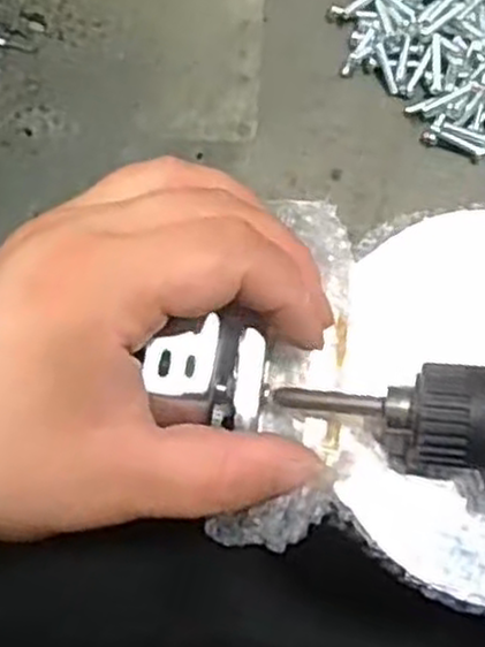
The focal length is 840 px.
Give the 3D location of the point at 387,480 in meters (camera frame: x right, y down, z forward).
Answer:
(0.062, 0.064, 0.368)

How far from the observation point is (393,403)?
235mm

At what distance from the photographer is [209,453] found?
22.7cm

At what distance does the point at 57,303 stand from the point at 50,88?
0.122 m

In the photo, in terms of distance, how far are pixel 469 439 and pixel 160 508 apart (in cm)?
8.1

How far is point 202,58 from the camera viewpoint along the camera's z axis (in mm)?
303

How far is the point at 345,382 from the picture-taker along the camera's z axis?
25.2 cm

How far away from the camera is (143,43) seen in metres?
0.302

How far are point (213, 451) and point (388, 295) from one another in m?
0.075

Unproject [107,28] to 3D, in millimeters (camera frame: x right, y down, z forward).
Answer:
(-51, -110, 303)

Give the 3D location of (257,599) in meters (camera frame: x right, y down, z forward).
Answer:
(0.006, 0.098, 0.329)

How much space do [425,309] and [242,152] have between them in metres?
0.087

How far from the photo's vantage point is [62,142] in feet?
0.969

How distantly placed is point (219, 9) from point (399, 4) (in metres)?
0.069

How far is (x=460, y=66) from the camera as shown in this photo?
0.293 m

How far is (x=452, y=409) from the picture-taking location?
22.3 cm

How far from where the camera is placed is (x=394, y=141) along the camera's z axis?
0.299 meters
